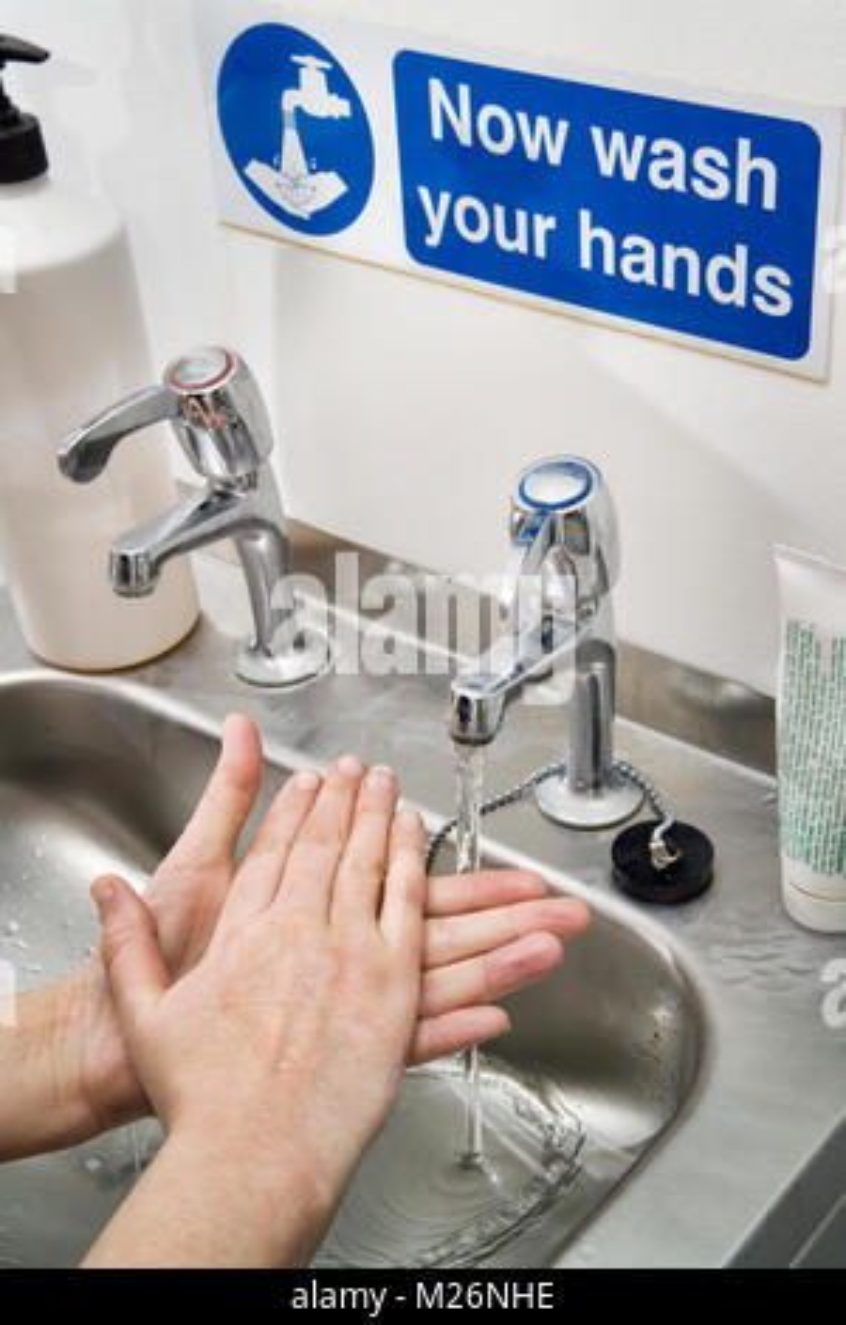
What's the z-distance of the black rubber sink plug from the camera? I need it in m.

1.24 m

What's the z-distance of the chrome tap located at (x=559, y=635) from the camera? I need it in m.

1.19 m

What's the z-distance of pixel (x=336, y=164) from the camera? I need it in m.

1.27 m

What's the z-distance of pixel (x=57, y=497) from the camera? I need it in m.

1.35 m

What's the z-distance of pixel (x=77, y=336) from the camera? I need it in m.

1.29 m

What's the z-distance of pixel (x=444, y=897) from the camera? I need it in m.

1.22 m

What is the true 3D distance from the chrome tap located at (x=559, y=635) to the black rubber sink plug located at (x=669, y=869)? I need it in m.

0.13 m

